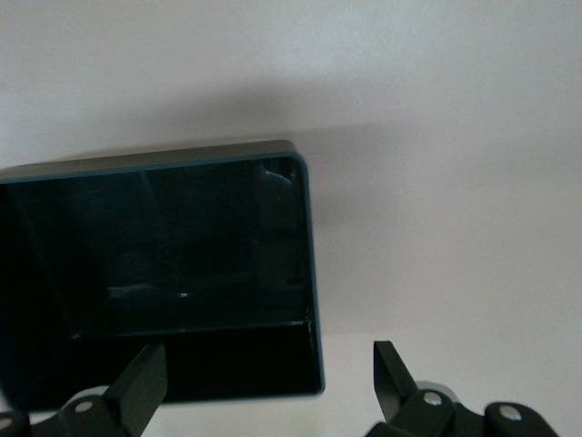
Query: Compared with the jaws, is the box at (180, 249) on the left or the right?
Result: My answer: left.
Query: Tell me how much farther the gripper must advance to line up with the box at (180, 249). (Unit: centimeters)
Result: Close to 22.8 centimeters.
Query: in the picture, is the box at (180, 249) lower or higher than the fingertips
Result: In the picture, the box at (180, 249) appears higher than the fingertips.
